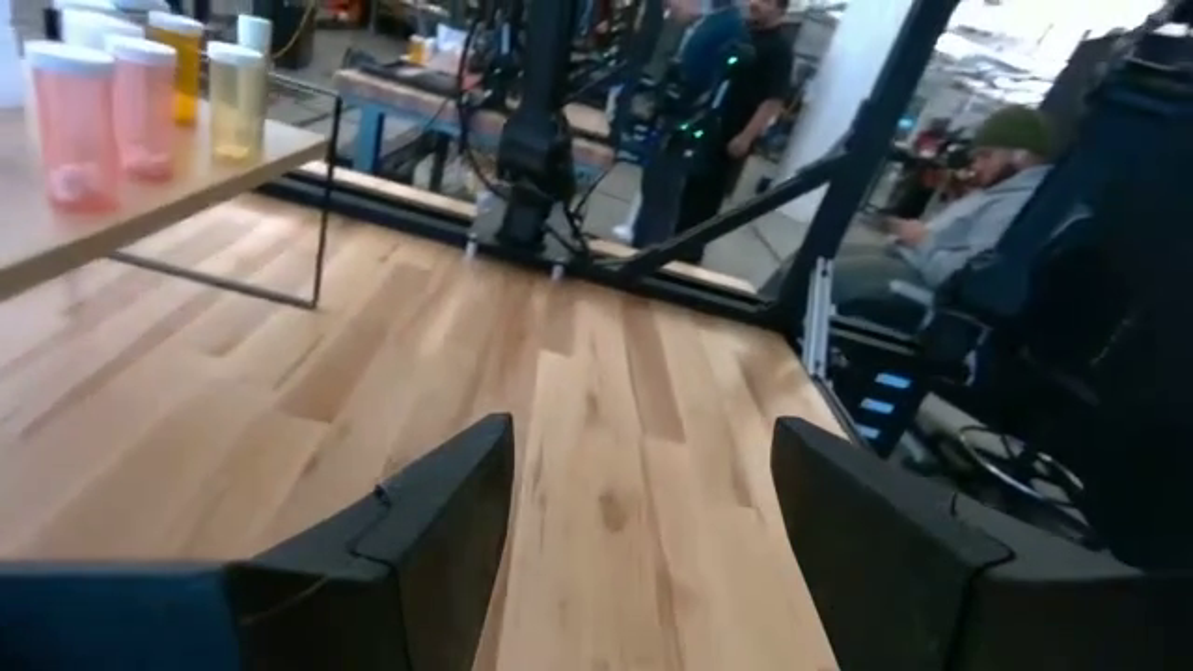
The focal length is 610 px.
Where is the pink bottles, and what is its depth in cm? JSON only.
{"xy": [101, 112], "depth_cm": 24.2}
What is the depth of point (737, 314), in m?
0.80
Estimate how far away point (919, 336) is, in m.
0.85
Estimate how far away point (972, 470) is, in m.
2.39
